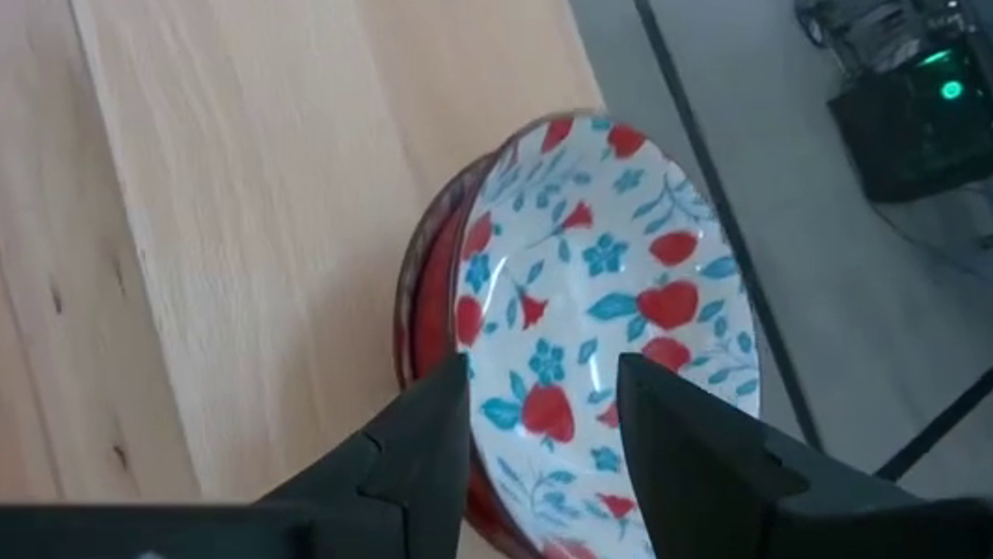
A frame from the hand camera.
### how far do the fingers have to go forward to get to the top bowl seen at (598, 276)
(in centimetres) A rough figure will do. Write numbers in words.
nine centimetres

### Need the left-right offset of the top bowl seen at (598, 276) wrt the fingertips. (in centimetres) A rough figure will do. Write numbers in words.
three centimetres right

